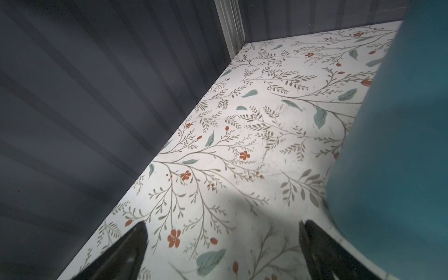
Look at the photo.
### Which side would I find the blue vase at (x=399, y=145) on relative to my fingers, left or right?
Right, I think.

